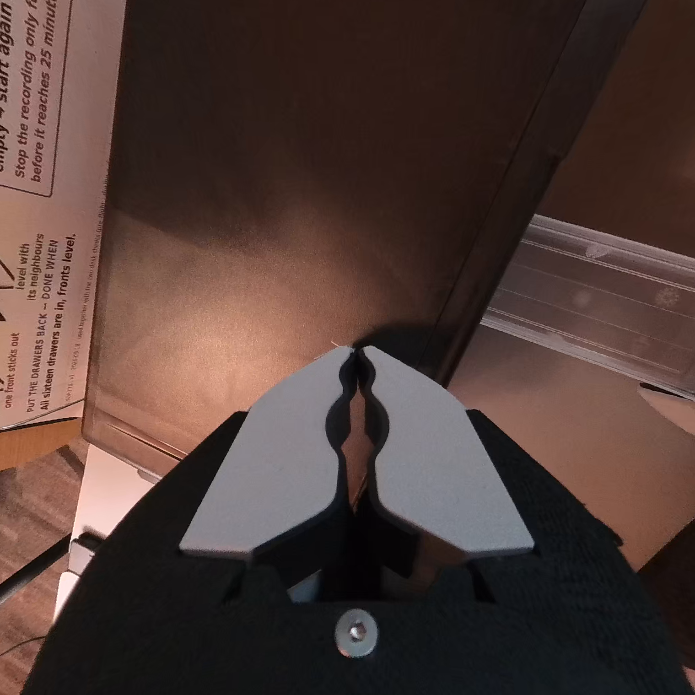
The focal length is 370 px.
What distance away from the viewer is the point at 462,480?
0.239 ft

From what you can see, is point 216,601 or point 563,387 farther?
point 563,387

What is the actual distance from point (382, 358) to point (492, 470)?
0.051 m

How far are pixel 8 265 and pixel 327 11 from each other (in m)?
0.185

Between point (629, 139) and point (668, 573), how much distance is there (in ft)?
1.240

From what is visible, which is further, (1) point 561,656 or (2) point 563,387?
(2) point 563,387

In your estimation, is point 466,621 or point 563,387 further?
point 563,387

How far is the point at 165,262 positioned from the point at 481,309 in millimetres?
130

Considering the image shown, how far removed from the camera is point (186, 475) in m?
0.077

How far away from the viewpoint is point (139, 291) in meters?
0.168

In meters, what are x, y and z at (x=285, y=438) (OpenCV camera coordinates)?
(-0.015, 0.022, 0.086)

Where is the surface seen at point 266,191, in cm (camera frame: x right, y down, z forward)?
(-3.0, -5.7, 14.4)

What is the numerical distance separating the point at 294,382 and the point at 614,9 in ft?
0.444

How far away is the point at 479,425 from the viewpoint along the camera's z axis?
8.8 cm

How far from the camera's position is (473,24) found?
0.384 feet

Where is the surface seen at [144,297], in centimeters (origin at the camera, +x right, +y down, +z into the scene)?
(-8.9, -2.1, 16.8)

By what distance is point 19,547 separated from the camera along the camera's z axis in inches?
71.44

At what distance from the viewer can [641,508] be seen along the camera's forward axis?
32.7cm

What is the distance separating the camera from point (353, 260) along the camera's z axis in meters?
0.140

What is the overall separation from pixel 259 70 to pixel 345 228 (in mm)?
59

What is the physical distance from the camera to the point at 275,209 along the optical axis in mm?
145
